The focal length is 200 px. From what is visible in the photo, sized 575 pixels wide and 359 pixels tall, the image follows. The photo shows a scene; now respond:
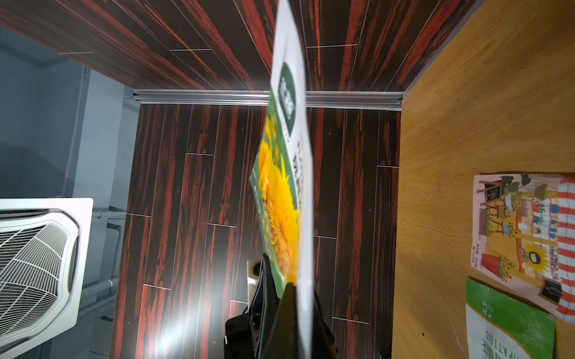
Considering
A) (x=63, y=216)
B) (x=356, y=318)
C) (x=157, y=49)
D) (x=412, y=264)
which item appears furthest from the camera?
(x=63, y=216)

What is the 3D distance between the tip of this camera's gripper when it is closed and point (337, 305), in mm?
640

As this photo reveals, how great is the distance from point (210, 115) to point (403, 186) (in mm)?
668

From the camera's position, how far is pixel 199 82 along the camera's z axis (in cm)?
64.4

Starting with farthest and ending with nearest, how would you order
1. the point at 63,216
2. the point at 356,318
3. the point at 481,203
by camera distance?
1. the point at 63,216
2. the point at 356,318
3. the point at 481,203

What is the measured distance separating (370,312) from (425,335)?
26.7cm

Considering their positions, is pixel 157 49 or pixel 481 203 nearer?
pixel 481 203

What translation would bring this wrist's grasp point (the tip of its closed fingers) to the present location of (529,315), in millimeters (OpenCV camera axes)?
(228, 73, 98)

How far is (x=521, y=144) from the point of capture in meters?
0.212

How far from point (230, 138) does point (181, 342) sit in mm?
690

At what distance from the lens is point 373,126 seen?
0.645 meters

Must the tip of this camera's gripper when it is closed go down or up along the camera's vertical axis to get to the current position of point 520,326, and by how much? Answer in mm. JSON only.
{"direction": "down", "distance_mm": 88}

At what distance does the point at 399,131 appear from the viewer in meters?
0.634

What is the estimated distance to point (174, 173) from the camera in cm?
74.9

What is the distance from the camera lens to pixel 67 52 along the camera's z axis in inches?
20.79

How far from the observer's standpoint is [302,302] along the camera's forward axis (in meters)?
0.078

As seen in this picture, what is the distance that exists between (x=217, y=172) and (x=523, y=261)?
724 mm

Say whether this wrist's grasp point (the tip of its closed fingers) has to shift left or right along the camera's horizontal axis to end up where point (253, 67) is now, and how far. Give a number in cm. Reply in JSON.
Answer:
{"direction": "left", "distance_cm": 9.9}

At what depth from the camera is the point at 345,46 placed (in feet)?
1.417

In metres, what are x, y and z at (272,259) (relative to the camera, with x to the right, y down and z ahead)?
(-0.014, 0.058, 0.153)

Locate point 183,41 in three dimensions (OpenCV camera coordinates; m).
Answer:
(-0.241, -0.286, 0.450)

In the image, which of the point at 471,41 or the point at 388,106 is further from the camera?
the point at 388,106

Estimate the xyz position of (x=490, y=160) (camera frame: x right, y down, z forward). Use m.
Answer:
(0.250, -0.021, 0.251)

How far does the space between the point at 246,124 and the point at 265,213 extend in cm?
61.0

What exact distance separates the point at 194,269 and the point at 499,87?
860 mm

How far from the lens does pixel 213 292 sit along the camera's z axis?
695 millimetres

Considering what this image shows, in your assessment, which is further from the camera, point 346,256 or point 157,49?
point 346,256
